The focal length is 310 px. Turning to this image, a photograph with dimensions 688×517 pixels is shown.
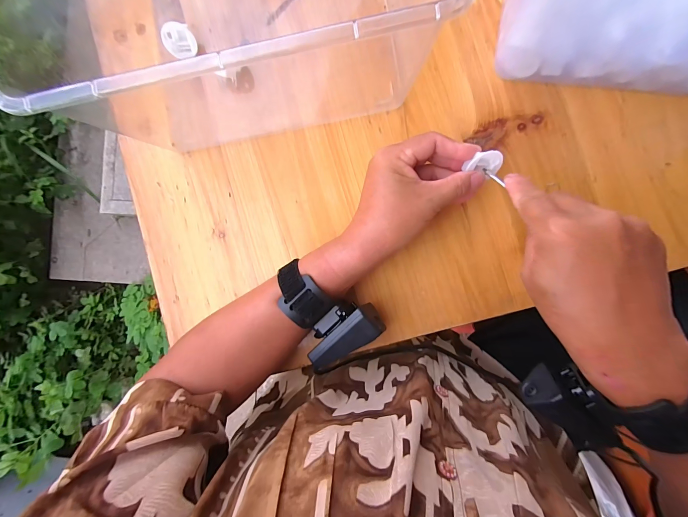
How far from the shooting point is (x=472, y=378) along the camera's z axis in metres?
0.341

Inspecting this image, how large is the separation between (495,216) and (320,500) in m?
0.267

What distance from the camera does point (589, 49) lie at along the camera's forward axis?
0.254m

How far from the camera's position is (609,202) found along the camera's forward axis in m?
0.288

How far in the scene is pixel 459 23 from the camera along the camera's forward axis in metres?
0.300

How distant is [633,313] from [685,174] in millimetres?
207

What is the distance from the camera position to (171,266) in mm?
327

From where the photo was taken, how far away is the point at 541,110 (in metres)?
0.293

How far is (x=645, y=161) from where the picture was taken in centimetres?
28.3

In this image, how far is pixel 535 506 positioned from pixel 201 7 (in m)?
0.515

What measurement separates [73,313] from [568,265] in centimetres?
173.4

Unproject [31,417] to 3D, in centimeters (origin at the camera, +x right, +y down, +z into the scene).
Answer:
(-127.3, 64.6, 125.4)

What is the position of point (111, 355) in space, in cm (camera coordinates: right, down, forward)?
(-98.4, 41.0, 130.0)

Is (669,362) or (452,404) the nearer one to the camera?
(669,362)

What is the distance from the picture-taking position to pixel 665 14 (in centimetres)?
22.7

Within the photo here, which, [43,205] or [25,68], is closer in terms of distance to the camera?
[25,68]

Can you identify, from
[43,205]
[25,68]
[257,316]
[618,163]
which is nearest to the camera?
[257,316]

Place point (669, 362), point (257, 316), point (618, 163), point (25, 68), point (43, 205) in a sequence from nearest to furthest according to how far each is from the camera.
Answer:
point (669, 362) < point (257, 316) < point (618, 163) < point (25, 68) < point (43, 205)

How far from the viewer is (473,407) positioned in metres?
0.293

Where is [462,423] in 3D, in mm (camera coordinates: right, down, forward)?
(100, 138, 260)

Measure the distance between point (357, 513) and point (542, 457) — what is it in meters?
0.246

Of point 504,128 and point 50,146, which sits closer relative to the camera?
point 504,128

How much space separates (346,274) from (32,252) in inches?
63.01
